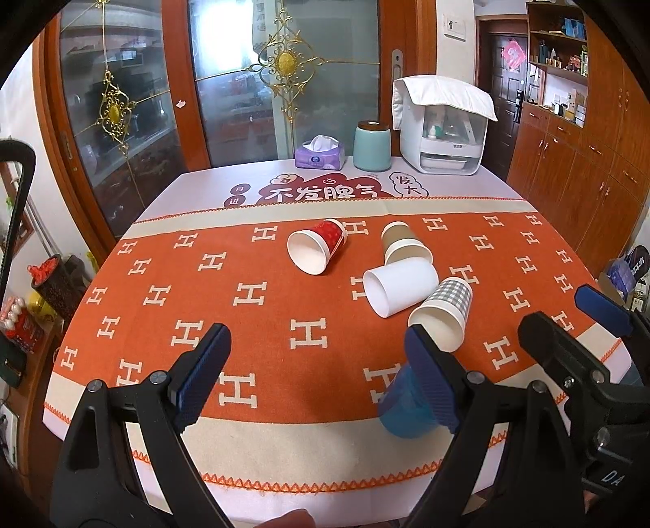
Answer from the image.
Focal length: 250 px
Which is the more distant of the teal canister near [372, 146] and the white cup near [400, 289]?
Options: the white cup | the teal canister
the teal canister

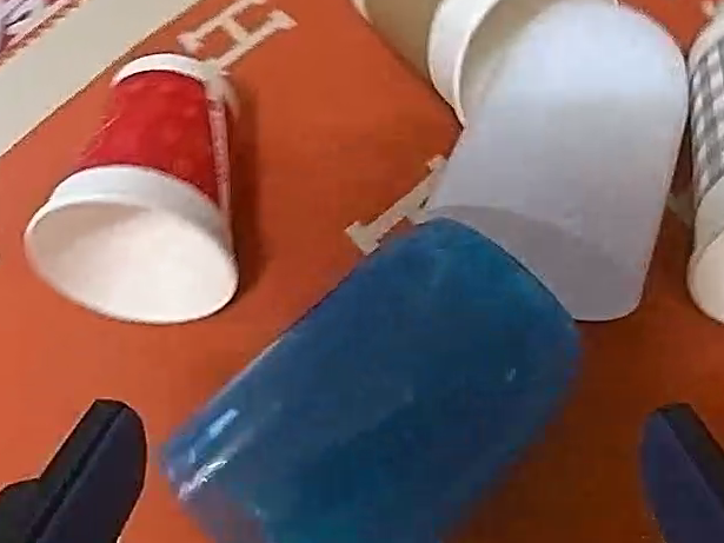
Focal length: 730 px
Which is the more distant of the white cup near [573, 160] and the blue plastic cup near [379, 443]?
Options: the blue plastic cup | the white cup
the white cup

